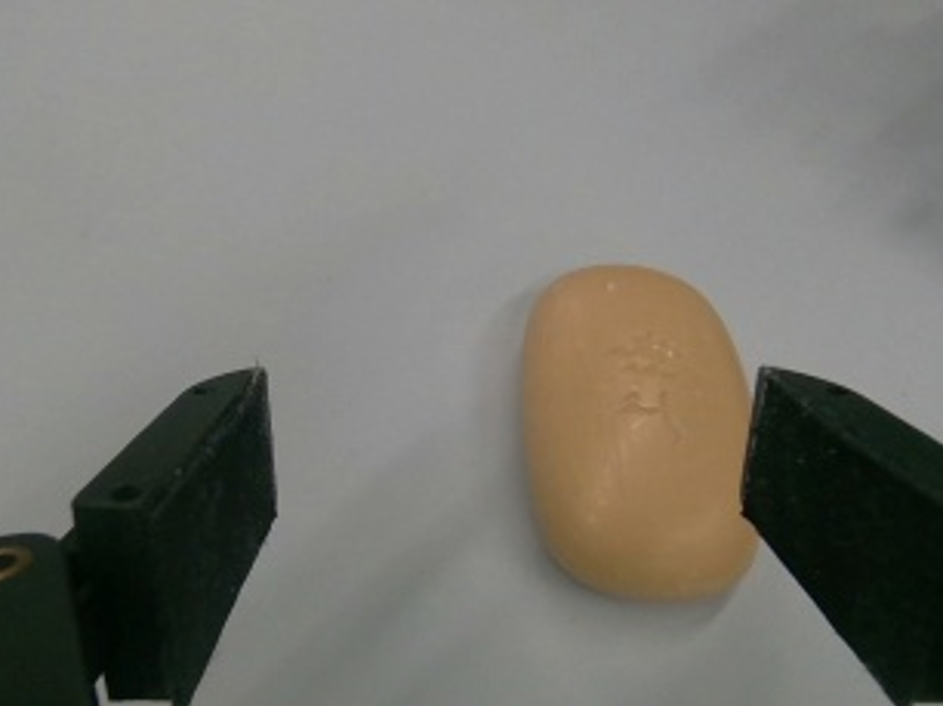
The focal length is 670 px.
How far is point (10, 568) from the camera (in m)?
0.064
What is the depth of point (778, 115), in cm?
25.6
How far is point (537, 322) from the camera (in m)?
0.178
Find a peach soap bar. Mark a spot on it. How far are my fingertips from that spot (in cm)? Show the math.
Where the fingertips would meet: at (494, 414), depth ≈ 11.4 cm
Peach soap bar: at (630, 426), depth ≈ 15.4 cm
Ahead = object depth - fingertip depth = 15.4 - 11.4 = 4.0 cm
Right of the fingertips ≈ 3.5 cm
Down from the fingertips ≈ 0.6 cm
Distance = √(ahead² + right² + down²) = √(4.0² + 3.5² + 0.6²) = 5.3 cm
